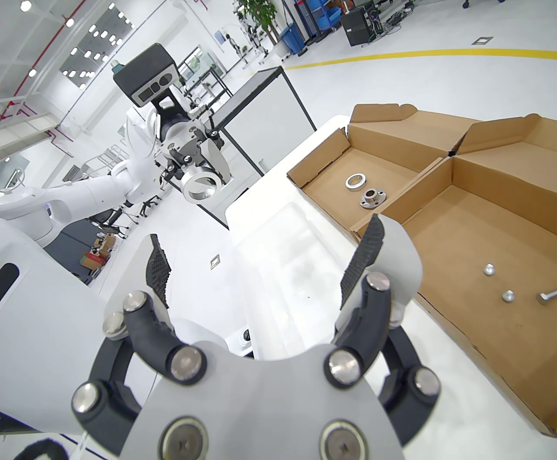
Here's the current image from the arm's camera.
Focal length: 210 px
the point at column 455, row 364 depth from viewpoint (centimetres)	24.3
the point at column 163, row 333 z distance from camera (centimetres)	6.6
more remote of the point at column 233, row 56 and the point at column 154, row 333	point at column 233, row 56
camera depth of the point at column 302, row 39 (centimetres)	418.5
